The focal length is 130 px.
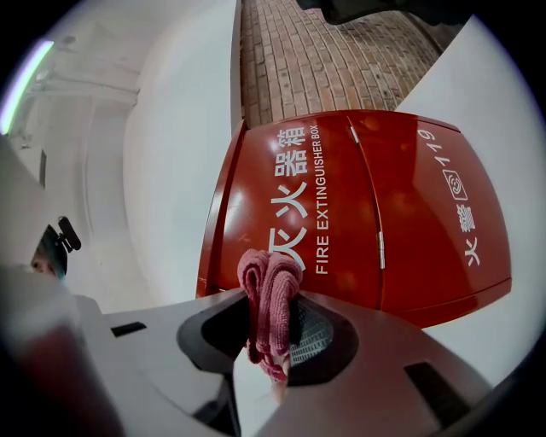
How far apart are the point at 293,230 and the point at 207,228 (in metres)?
0.12

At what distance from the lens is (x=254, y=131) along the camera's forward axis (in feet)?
0.71

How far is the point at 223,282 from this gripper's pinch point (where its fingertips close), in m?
0.07

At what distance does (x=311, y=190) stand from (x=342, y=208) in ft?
0.13

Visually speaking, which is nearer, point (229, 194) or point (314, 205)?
point (314, 205)

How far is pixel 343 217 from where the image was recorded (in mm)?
126

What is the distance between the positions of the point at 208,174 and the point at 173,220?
0.41 metres

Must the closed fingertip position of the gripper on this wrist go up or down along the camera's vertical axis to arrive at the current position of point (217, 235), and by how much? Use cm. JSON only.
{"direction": "up", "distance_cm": 3.6}

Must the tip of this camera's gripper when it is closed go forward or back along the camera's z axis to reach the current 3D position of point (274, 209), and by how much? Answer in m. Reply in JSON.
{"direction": "forward", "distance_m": 0.047}

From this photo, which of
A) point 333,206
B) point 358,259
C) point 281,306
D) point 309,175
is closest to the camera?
point 281,306

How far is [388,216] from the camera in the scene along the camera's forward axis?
0.11 metres

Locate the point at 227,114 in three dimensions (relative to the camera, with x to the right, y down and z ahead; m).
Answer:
(-0.187, -0.465, 0.439)

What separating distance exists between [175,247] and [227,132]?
30.13 inches

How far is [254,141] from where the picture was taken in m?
0.20

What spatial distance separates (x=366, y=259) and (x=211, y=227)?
7.47 inches

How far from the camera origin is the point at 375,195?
120mm

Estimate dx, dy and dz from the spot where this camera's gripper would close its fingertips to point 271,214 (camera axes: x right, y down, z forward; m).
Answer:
(0.008, -0.064, 0.047)

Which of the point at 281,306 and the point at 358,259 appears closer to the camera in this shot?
the point at 281,306

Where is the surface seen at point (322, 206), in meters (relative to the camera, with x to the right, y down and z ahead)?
(0.056, -0.019, 0.136)

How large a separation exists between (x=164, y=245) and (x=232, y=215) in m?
0.99

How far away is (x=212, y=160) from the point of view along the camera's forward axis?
0.51 metres

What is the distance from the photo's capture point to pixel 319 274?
0.387 ft

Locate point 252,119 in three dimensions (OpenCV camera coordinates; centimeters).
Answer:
(-9.6, -52.2, 54.3)

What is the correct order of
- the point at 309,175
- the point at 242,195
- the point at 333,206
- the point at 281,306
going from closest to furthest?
the point at 281,306 < the point at 333,206 < the point at 309,175 < the point at 242,195

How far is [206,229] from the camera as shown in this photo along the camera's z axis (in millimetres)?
171

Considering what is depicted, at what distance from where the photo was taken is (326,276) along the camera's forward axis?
11.5 cm

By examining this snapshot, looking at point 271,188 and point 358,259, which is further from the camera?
point 271,188
